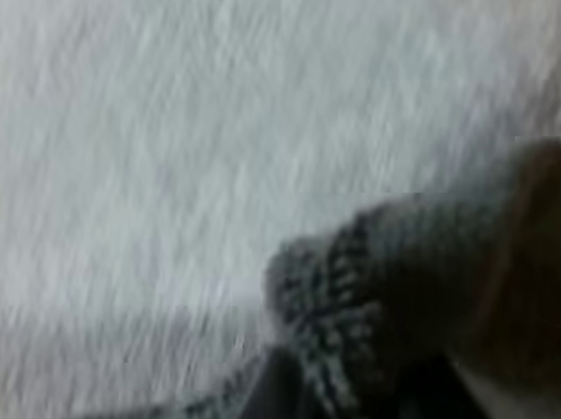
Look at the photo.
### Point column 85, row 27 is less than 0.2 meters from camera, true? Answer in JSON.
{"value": false}

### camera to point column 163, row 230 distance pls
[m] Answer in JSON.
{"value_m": 0.288}

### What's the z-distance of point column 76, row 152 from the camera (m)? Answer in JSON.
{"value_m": 0.303}

